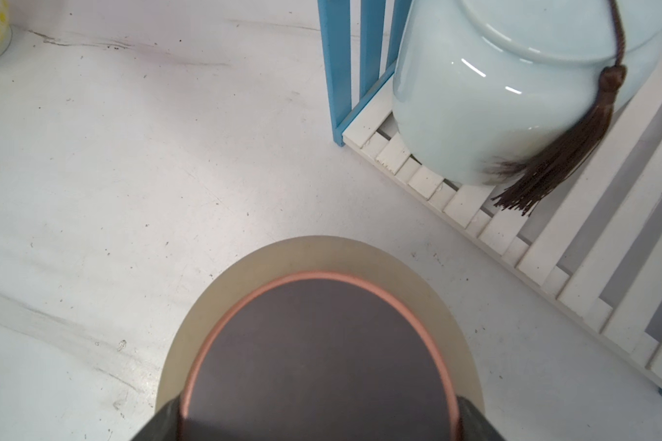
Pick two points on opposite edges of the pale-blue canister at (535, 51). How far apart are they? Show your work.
Real span: about 11.4 cm
Endpoints: (410, 2), (636, 92)
Span in the image = sqrt((636 - 410)^2 + (92 - 2)^2) = 243 px
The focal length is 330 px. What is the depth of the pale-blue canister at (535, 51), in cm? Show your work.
Distance from the camera = focal length * real span / span in the image = 330 * 11.4 / 243 = 15.5 cm
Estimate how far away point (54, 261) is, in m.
0.27
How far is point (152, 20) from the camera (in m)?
0.33
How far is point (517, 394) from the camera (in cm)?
22.2
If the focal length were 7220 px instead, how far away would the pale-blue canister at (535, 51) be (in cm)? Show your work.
Distance from the camera = focal length * real span / span in the image = 7220 * 11.4 / 243 = 338.7 cm
